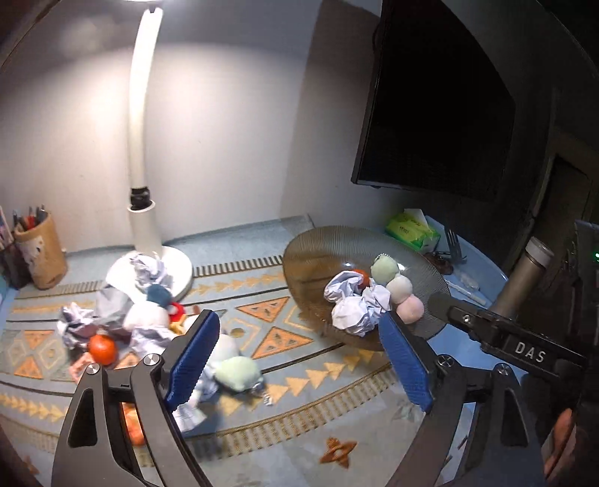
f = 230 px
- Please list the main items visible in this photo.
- Lamp, bowl, crumpled paper, soft toys, screen, pen holder, gripper
- Is it the case that the surface at [239, 423] is closer to the camera than the brown plate @ [310, 255]?
- yes
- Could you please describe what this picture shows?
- A gripper with two jaws is positioned over a table with a patterned cloth, on which crumpled paper and small soft objects lie scattered near a lit lamp and gathered in a shallow bowl.
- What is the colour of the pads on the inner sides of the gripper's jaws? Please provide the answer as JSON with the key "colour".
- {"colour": "blue"}
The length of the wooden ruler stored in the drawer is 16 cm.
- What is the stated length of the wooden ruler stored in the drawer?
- The wooden ruler is stated to be 16 cm long.
- What's the depth to the crumpled paper @ [352, 304]?
- 28.8 cm
